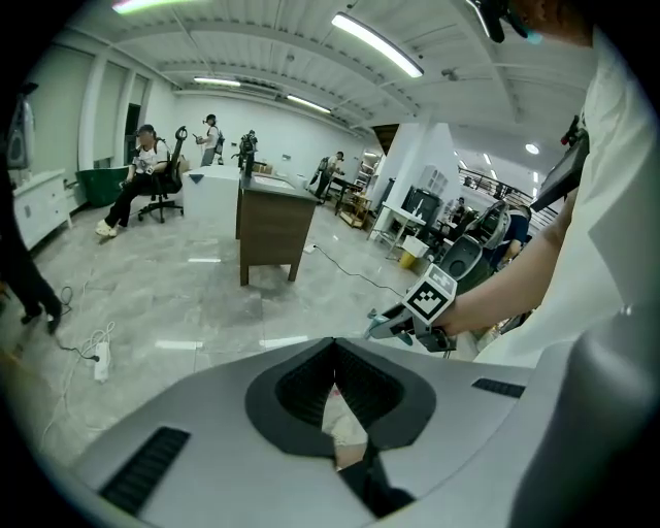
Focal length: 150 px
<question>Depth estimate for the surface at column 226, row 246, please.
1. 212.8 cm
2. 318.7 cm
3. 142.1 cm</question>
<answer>3</answer>
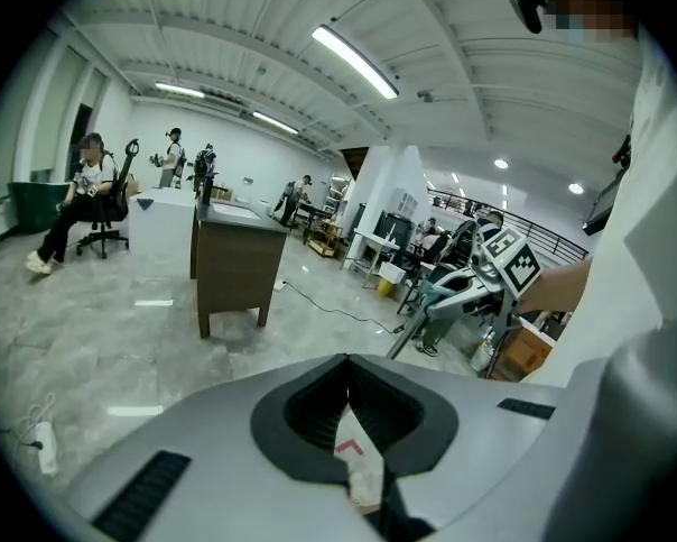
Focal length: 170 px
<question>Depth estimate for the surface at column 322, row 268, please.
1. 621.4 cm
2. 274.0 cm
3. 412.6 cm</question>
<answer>2</answer>
